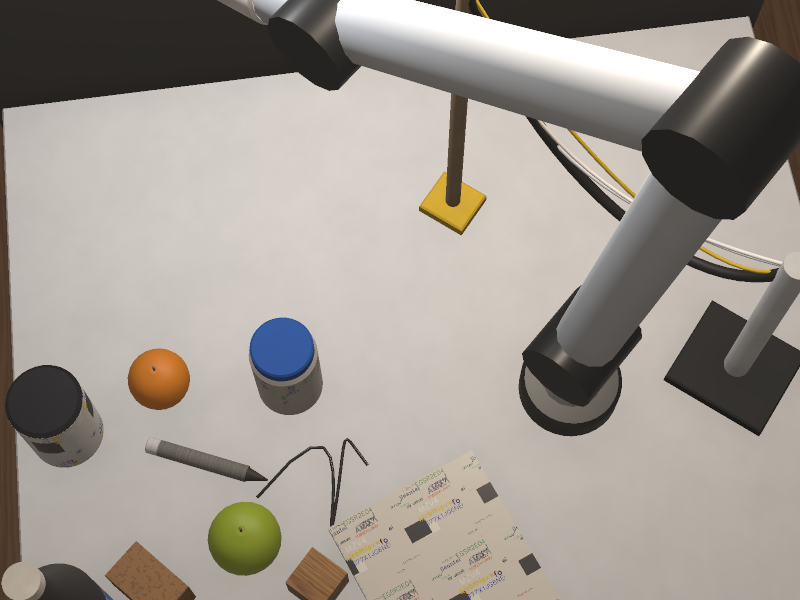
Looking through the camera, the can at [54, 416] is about 1.37 metres away.
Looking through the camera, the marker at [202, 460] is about 1.45 metres away.
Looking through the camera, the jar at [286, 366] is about 1.38 metres away.
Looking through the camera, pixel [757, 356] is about 1.43 metres away.
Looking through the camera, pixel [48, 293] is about 1.53 metres away.
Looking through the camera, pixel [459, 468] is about 1.45 metres away.
